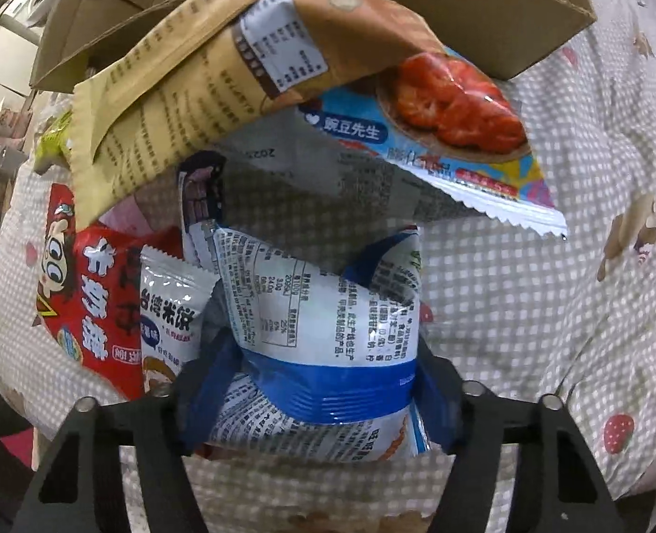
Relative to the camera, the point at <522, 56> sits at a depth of 3.6 in.
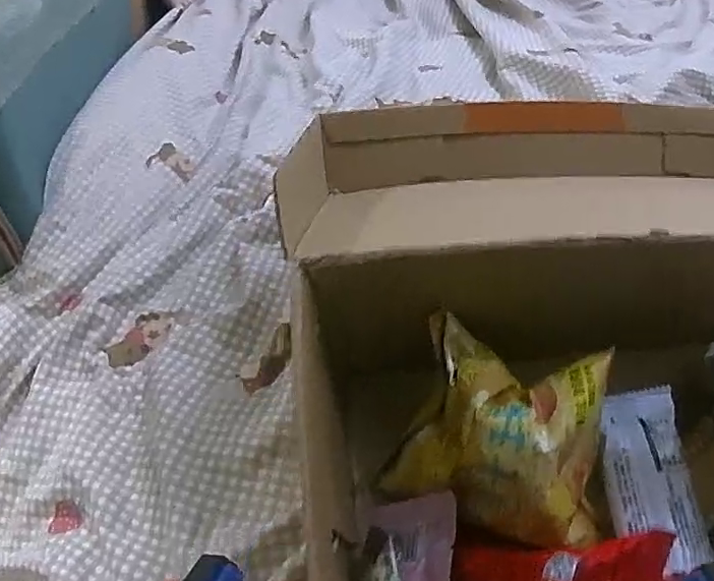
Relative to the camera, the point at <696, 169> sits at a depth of 14.3 in.
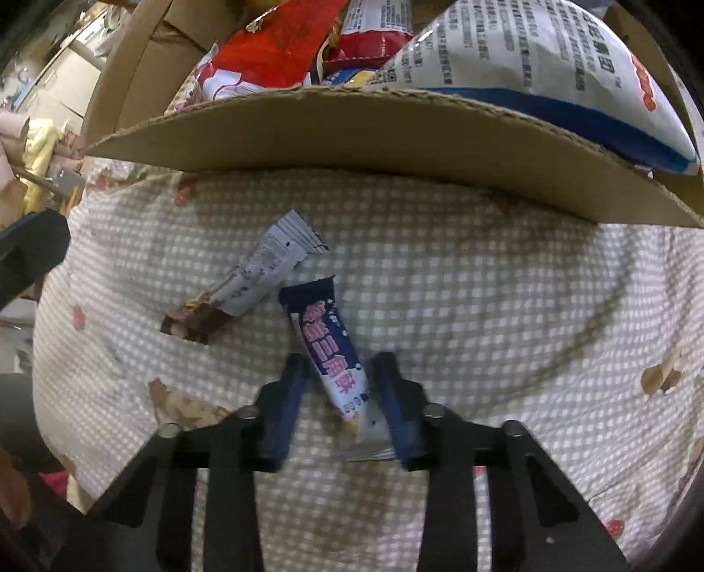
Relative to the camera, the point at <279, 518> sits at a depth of 3.9 in.
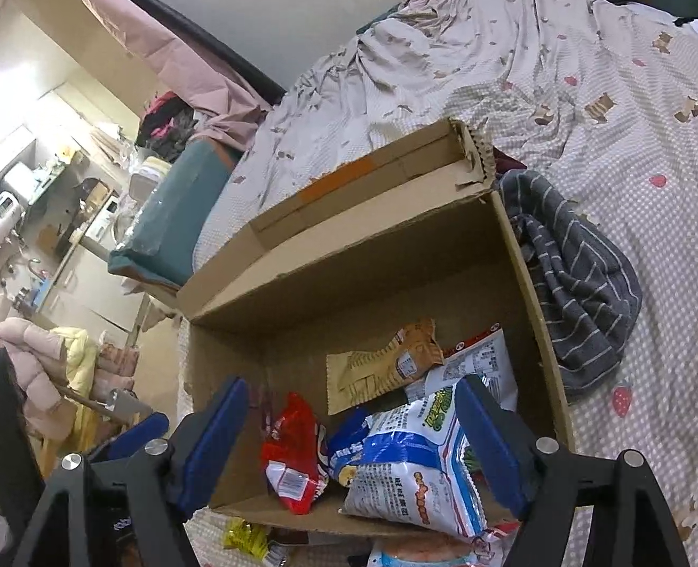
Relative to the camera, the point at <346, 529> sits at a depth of 6.5 in.
